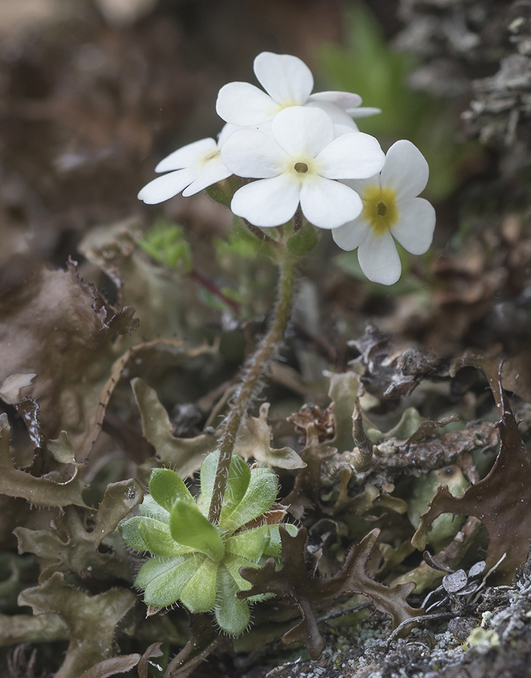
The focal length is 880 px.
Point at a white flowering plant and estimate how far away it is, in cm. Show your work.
Position in the image: (280, 204)
Opposite edges: (190, 608), (326, 94)
Apparent size = √((326 - 190)² + (608 - 94)²) = 532 px
Real size ≈ 3.3 cm
Distance from the camera = focal length · real size / apparent size = 880 · 3.3 / 532 = 5.5 cm
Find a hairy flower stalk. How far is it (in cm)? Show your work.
Position in the image: (253, 378)
Opposite edges: (208, 519), (293, 257)
Apparent size = √((293 - 208)² + (519 - 257)²) = 275 px
Real size ≈ 1.8 cm
Distance from the camera = focal length · real size / apparent size = 880 · 1.8 / 275 = 5.8 cm
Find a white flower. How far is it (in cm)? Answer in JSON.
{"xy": [299, 170], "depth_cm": 5.3}
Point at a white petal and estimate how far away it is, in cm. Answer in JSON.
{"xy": [352, 157], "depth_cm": 5.1}
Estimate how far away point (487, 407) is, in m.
0.065
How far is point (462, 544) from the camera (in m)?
0.056
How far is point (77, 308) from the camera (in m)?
0.063
